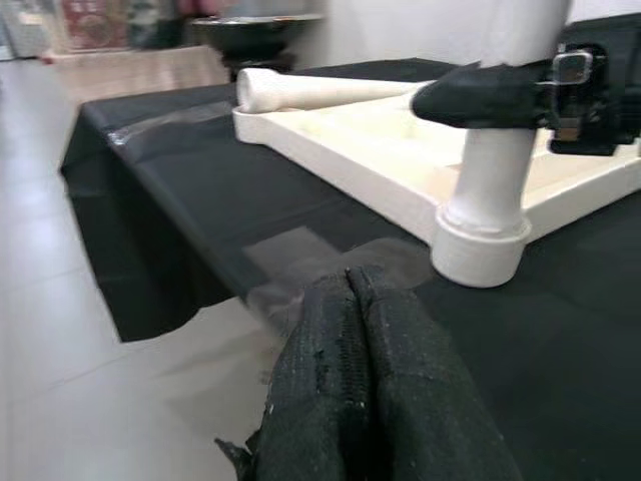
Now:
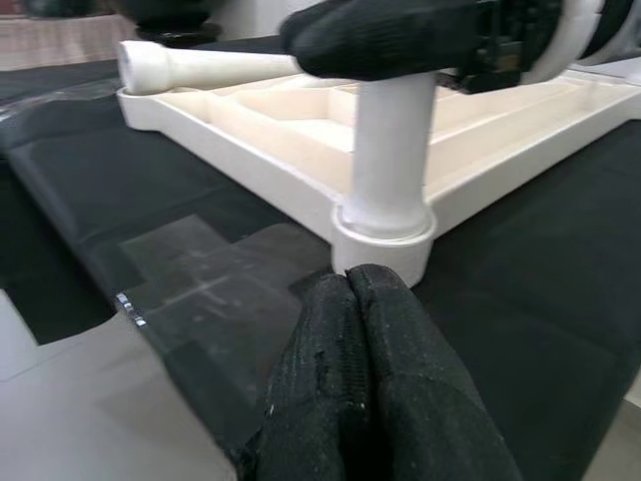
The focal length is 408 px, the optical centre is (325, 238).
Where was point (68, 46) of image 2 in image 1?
[161, 74]
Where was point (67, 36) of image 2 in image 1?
[161, 65]
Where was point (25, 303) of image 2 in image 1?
[114, 302]
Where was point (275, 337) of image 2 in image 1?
hidden
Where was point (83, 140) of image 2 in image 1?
[197, 157]
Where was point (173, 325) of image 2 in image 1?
hidden
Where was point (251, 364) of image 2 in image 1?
hidden
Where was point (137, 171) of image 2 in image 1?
[248, 186]
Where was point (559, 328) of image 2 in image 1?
out of view
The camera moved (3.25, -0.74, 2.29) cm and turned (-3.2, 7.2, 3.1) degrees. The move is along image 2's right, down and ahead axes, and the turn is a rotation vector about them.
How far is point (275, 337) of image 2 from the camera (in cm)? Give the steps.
Match in image 1: hidden, so can't triangulate
Depth by eye ≈ 17.6 cm
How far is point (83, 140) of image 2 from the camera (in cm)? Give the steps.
Match in image 1: (197, 157)
Lens distortion: small
Corrected for the turn = (197, 157) rotated by (3.2, -7.2, -3.1) degrees = (131, 137)
Disparity in x = 131 − 83 = 48 px
Pixels from centre = 131 − 325 = -194 px
Depth = (focal length × move right − pixels from centre × move ahead) / disparity = (408 × 3.25 − (-194) × 2.29) / 48 = (1326 − (-444.26)) / 48 = 1770.26 / 48 = 36.9 cm
